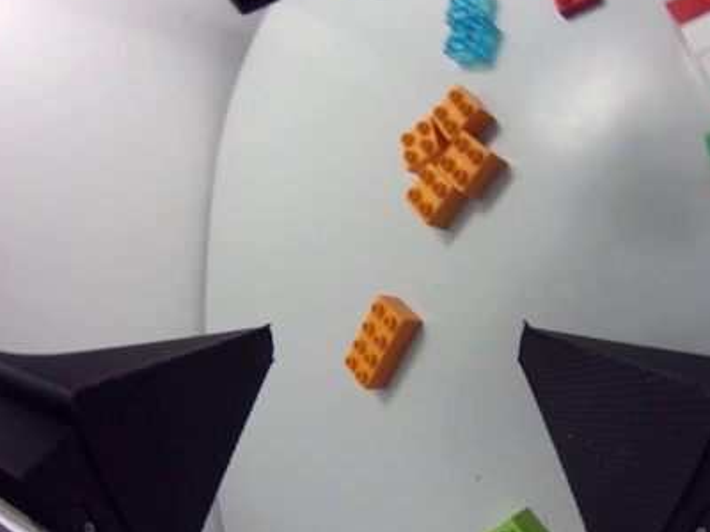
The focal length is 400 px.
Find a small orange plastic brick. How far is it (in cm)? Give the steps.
Pixel: (389, 327)
Endpoints: (359, 330), (402, 355)
Apparent size = √((402 - 359)² + (355 - 330)²) = 50 px
Real size ≈ 3.5 cm
Distance from the camera = focal length × real size / apparent size = 400 × 3.5 / 50 = 28.0 cm
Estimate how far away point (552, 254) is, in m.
0.210
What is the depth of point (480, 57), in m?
0.270
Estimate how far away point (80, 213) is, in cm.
54.7
